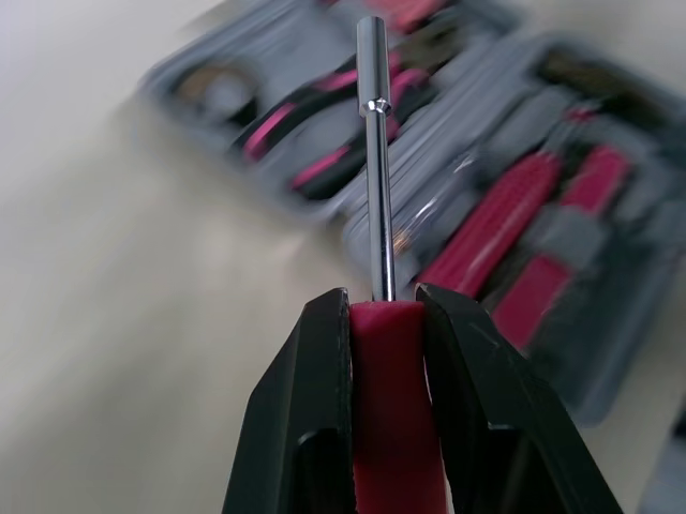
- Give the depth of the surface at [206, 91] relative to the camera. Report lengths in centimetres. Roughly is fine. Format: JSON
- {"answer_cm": 20}
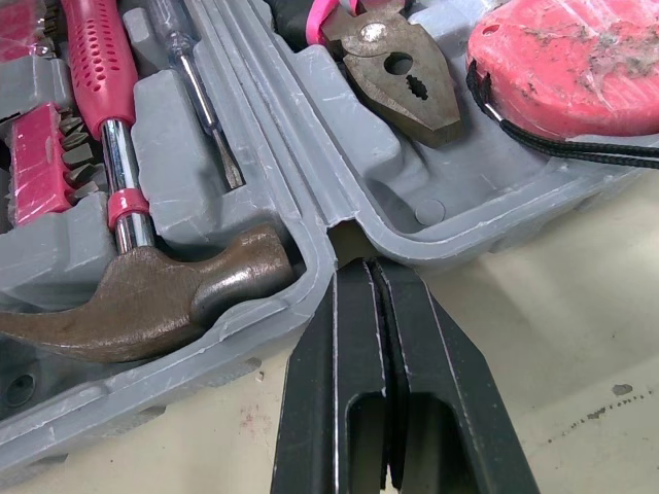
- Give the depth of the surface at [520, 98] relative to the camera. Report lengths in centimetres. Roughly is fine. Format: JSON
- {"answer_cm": 11}
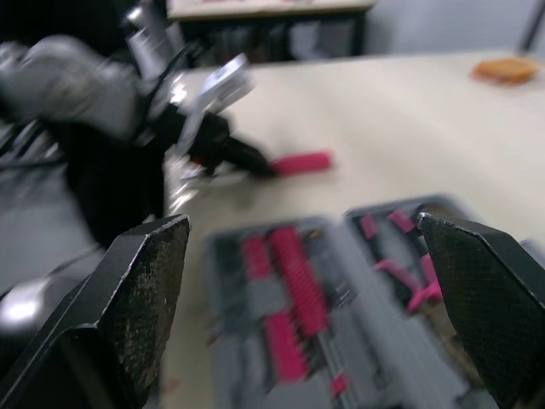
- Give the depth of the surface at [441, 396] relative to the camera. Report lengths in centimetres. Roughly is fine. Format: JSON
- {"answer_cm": 20}
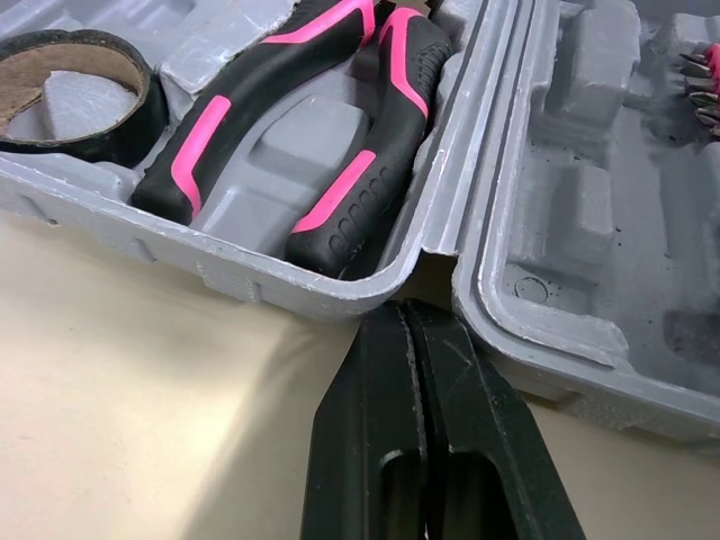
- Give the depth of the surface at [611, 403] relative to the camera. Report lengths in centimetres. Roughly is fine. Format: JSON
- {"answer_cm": 8}
